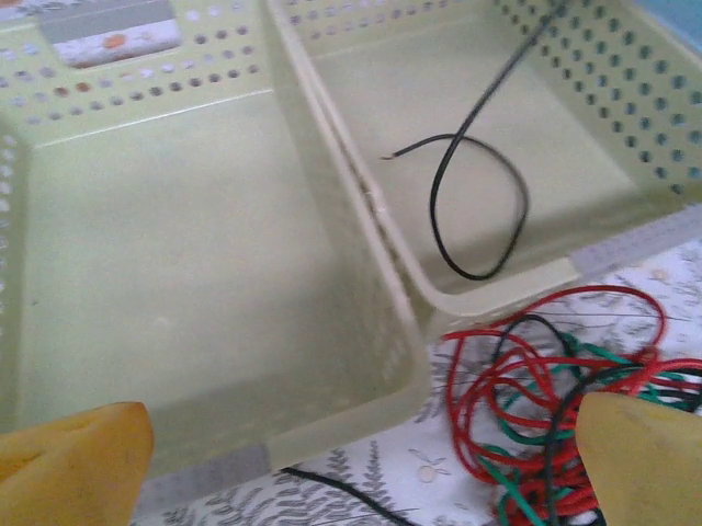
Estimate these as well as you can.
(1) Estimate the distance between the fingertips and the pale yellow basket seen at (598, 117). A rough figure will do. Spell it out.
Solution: three hundred ten millimetres
